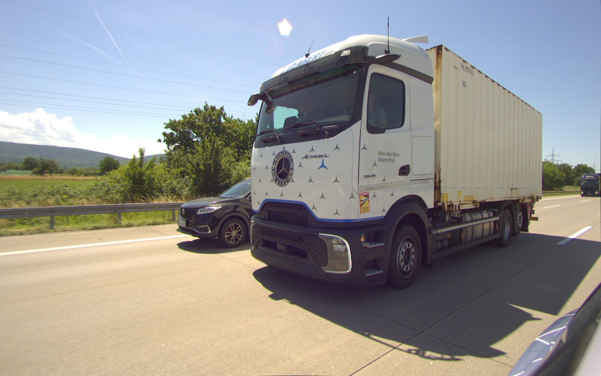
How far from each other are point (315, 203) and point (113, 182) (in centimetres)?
2096

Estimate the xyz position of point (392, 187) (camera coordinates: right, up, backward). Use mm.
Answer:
(1358, -44, -4414)

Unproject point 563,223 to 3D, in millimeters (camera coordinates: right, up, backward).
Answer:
(10464, -1479, -12168)

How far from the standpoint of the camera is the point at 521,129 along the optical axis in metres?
8.26

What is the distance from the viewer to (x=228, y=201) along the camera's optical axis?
24.8 ft

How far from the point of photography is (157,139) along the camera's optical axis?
29.0 meters

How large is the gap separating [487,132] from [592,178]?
66191mm

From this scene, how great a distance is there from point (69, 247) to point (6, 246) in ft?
5.08

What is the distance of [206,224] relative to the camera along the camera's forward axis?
7642mm

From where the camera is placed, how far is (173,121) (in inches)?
1149

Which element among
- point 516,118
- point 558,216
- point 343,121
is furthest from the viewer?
point 558,216

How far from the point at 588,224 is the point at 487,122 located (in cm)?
944

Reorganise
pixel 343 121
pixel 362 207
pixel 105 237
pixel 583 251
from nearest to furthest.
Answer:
pixel 362 207, pixel 343 121, pixel 583 251, pixel 105 237

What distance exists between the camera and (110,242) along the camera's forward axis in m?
7.78

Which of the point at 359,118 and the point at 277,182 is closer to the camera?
the point at 359,118

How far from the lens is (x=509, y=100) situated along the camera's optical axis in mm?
7708

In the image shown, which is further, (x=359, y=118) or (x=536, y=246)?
(x=536, y=246)

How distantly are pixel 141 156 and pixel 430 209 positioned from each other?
18.5 metres

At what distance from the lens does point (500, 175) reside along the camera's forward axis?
717cm

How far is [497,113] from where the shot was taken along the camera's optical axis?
23.1 ft

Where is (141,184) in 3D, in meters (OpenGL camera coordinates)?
(-9.67, 0.02, -19.36)

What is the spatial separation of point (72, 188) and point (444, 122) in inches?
775

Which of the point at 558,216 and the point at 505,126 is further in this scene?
the point at 558,216
